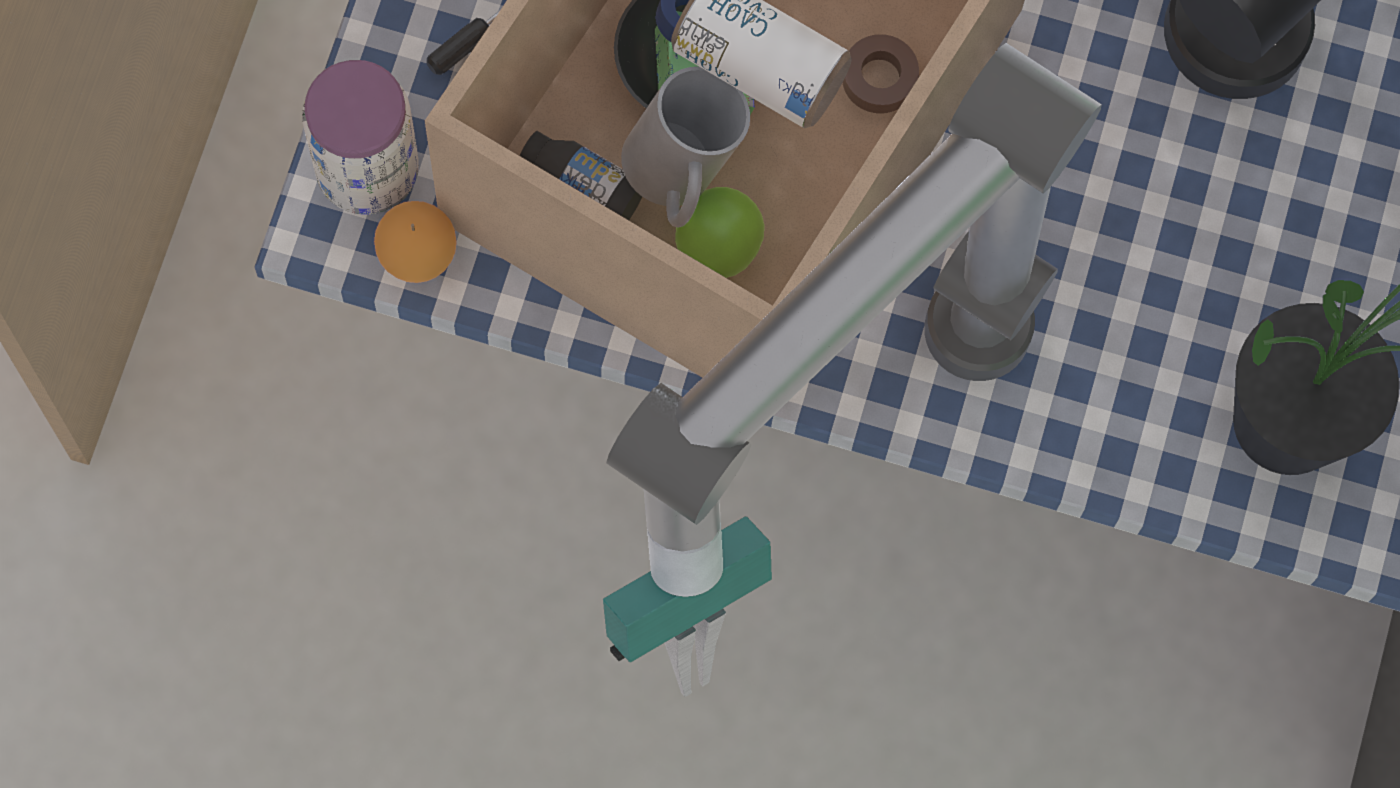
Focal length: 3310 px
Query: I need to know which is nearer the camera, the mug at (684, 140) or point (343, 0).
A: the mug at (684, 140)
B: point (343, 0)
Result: A
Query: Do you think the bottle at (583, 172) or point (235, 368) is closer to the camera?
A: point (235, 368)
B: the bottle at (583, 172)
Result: B
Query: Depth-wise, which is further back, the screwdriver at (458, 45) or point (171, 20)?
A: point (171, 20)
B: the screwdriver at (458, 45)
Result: A
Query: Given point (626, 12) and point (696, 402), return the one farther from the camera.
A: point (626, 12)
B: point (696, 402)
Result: A
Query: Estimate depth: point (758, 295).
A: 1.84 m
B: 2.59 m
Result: B
